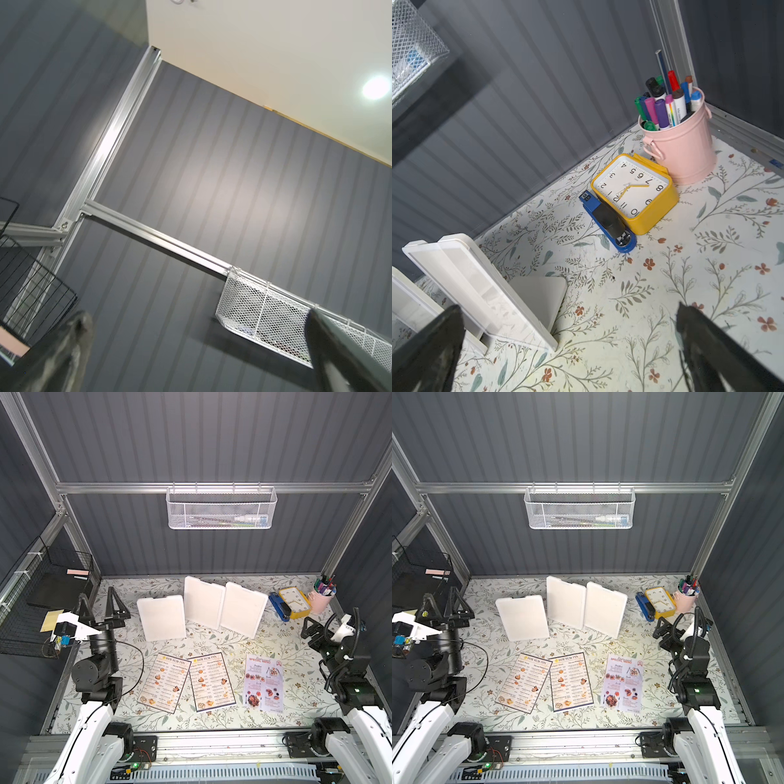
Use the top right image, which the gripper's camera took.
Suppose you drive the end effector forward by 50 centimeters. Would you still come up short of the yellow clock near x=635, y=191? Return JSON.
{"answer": false}

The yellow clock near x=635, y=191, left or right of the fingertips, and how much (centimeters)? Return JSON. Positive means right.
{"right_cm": 10.6}

